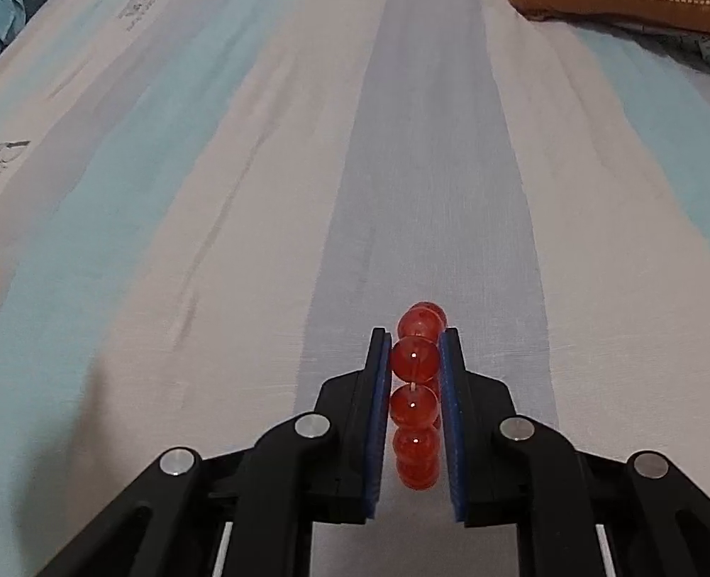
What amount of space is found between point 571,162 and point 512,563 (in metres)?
0.316

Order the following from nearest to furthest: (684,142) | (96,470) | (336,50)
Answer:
(96,470), (684,142), (336,50)

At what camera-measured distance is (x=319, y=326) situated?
0.896 ft

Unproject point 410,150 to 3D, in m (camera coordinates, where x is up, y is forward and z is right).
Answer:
(0.119, 0.362, 0.047)

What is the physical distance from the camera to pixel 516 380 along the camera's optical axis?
9.39 inches

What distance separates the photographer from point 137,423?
24.6cm

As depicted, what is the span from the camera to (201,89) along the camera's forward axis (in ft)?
1.524

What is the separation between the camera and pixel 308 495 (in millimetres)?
68

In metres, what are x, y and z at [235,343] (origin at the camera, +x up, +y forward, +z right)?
(-0.036, 0.272, -0.077)

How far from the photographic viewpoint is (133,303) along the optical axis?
11.67 inches

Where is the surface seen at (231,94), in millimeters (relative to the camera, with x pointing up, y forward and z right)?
(213, 448, -147)

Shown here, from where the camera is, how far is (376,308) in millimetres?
276

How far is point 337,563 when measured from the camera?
19.6 centimetres

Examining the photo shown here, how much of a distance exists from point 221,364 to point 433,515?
15.3 cm

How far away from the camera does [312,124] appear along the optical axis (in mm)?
398

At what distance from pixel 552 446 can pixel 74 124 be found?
24.65 inches

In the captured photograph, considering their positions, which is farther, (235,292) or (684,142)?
(684,142)

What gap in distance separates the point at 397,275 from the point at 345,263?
0.037 m

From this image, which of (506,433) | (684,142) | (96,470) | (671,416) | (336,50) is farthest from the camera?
(336,50)

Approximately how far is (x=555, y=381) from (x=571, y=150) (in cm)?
22.5

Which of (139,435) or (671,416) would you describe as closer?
(671,416)

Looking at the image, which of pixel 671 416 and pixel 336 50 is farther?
pixel 336 50

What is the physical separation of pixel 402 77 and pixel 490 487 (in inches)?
17.92
